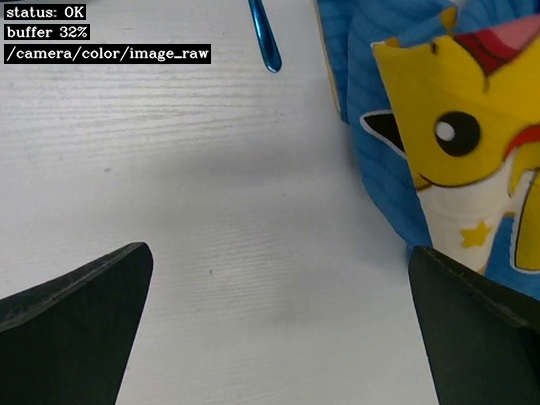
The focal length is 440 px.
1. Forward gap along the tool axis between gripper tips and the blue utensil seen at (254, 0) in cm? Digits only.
19.0
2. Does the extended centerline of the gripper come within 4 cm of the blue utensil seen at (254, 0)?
Yes.
